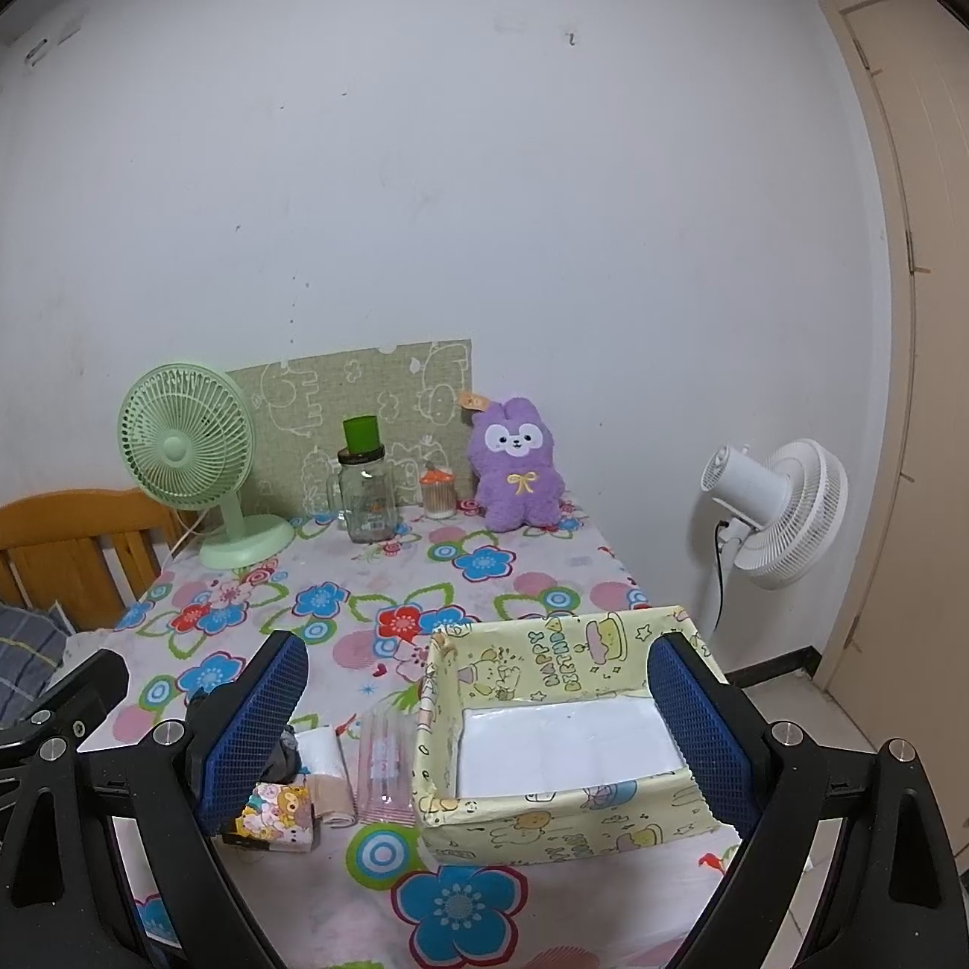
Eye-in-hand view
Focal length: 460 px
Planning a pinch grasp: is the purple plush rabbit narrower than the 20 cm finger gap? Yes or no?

Yes.

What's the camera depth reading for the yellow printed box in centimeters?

33.6

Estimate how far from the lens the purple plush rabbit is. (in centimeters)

69.5

